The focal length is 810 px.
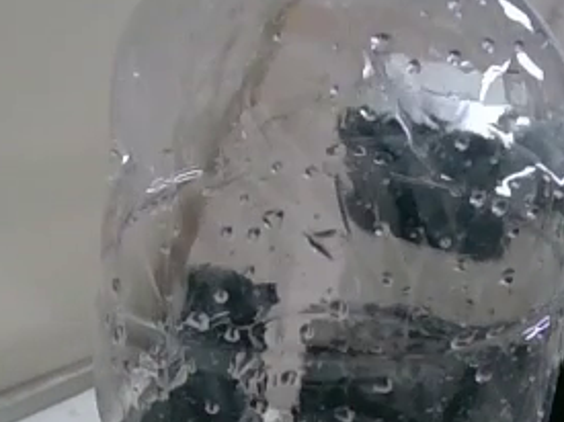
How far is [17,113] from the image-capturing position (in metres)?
0.734

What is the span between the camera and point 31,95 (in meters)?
0.738

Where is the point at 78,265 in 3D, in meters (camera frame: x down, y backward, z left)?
(0.062, -0.910, 0.223)

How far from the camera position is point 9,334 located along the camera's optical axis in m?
0.863

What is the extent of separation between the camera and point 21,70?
718 mm

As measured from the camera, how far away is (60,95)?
0.768m

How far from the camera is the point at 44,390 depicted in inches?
36.12

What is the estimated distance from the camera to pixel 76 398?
92.0 cm

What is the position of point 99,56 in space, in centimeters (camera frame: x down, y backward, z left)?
(-14.0, -78.6, 16.7)

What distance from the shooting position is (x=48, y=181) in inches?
31.75

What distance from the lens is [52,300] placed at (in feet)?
2.935
